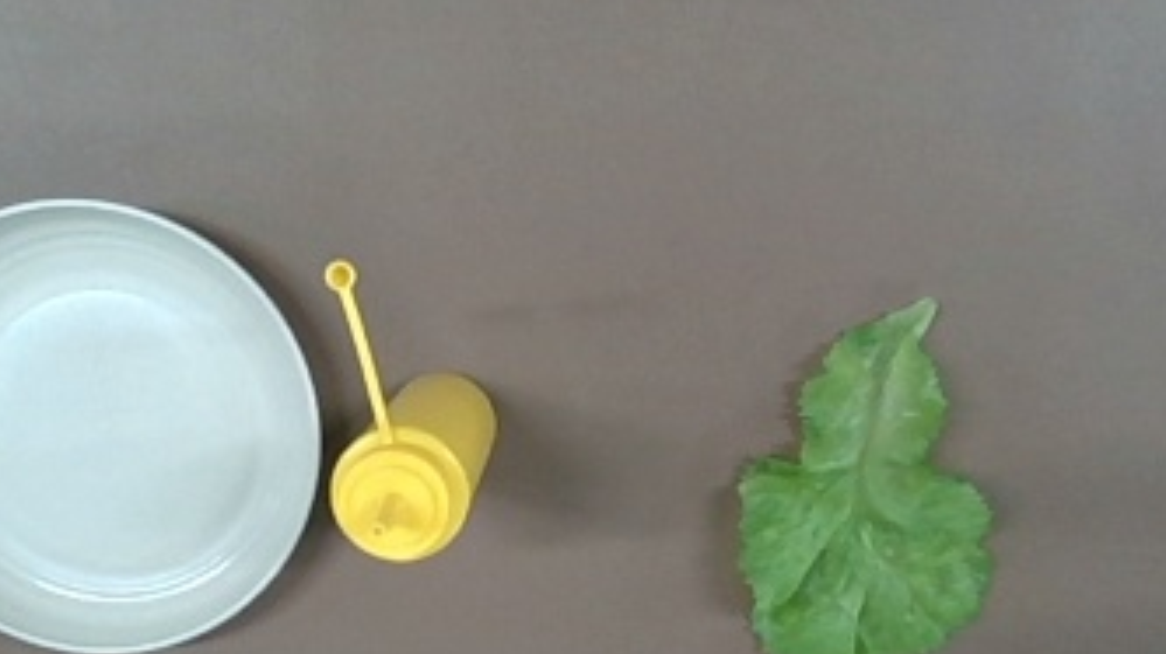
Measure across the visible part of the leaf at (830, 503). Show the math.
Actual size ≈ 9.0 cm
Edge pixels: (745, 527), (944, 472)
Apparent size = √((944 − 745)² + (527 − 472)²) = 206 px
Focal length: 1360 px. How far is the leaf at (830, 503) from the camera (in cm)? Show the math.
Depth = focal length × actual size ÷ apparent size = 1360 × 9.0 ÷ 206 = 59.4 cm
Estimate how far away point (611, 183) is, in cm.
58.1
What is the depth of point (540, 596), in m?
0.62
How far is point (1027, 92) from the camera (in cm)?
57.3
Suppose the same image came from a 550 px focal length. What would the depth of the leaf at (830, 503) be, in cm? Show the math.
Depth = focal length × actual size ÷ apparent size = 550 × 9.0 ÷ 206 = 24.0 cm
